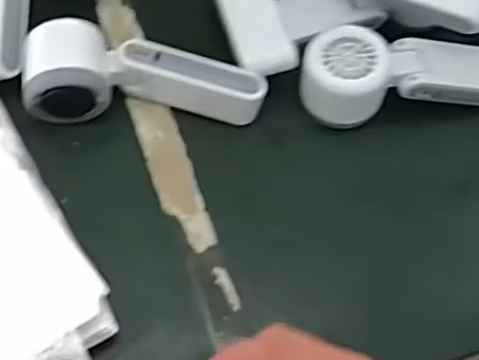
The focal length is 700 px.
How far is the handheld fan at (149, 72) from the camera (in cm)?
49.4
